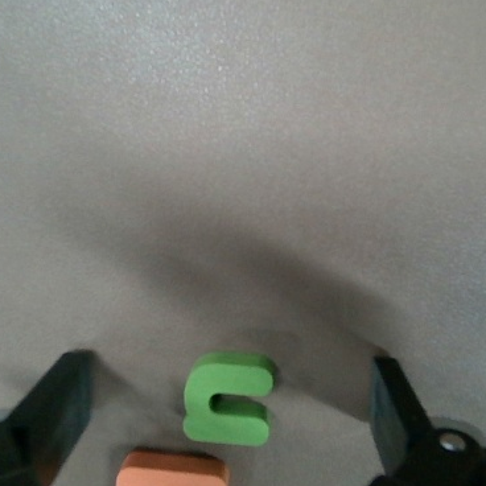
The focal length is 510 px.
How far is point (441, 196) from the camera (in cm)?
14.0
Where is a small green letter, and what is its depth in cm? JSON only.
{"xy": [221, 375], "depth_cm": 14.0}
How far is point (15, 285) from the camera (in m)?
0.145
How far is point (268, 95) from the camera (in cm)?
13.8
